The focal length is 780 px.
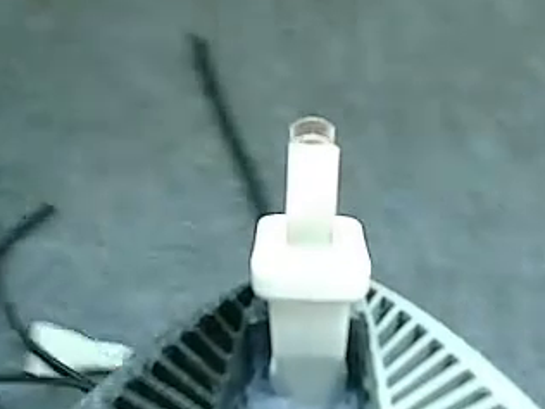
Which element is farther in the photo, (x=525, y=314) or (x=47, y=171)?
(x=47, y=171)

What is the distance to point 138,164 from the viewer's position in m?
0.343

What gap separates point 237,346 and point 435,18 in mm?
242

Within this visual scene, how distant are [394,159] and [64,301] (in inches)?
5.97

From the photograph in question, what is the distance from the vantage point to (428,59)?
322mm

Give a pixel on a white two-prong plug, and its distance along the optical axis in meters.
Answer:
(309, 264), 0.111 meters

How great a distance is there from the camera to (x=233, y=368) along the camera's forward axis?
113 mm

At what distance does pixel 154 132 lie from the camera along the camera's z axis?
34.4cm

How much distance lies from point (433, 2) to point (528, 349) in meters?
0.148

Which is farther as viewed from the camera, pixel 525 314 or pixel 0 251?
pixel 0 251

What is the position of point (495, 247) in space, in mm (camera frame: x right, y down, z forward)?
(88, 17, 302)

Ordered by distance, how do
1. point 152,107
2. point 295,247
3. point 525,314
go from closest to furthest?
point 295,247
point 525,314
point 152,107

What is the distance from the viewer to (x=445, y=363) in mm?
108

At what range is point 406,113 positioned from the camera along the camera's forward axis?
32.0cm

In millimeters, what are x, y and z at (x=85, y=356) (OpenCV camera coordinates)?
(-75, 61, 322)

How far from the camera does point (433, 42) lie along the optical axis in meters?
0.322

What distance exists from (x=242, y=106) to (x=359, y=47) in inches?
2.21

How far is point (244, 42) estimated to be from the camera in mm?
342
